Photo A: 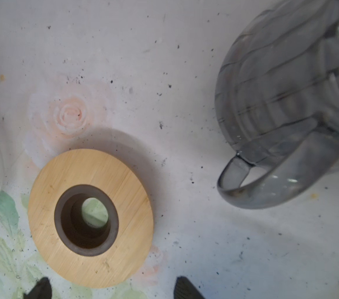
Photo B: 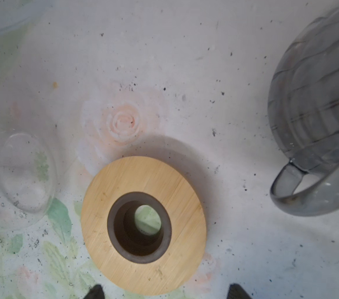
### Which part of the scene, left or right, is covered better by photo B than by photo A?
Left.

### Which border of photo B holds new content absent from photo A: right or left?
Left.

